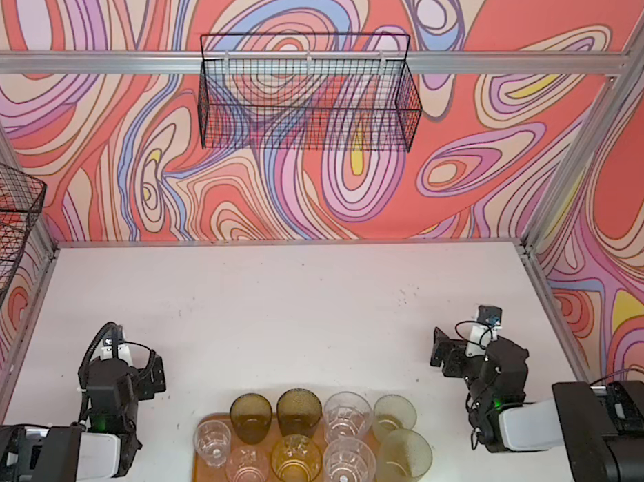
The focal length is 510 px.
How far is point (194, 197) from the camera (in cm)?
117.5
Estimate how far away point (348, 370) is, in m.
1.012
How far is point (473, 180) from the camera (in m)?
1.140
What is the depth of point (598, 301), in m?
1.022
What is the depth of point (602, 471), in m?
0.490
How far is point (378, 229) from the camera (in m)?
1.242
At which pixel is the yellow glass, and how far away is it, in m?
(296, 460), 0.879 m
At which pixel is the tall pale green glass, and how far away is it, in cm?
(403, 458), 87.6 cm
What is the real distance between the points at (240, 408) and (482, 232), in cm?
78.3
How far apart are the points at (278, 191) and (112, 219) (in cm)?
40.8
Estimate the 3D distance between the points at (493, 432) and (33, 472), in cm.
61.7
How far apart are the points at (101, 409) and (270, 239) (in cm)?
66.8
